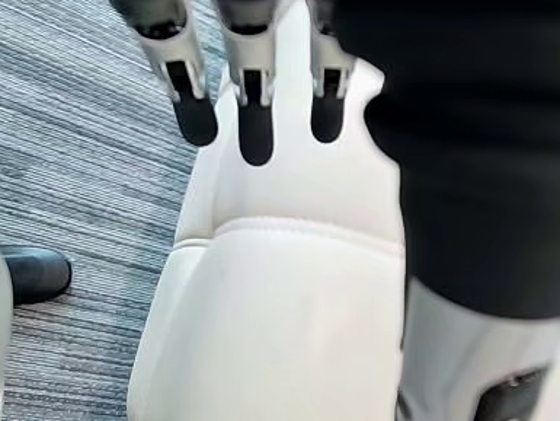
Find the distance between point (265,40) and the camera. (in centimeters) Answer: 13.0 cm.
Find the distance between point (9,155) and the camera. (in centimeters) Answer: 54.6 cm.
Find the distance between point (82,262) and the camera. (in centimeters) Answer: 55.9 cm.
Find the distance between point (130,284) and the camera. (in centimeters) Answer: 58.0 cm.
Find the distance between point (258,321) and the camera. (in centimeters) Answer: 26.9 cm.
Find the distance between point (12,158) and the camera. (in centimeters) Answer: 54.7 cm.
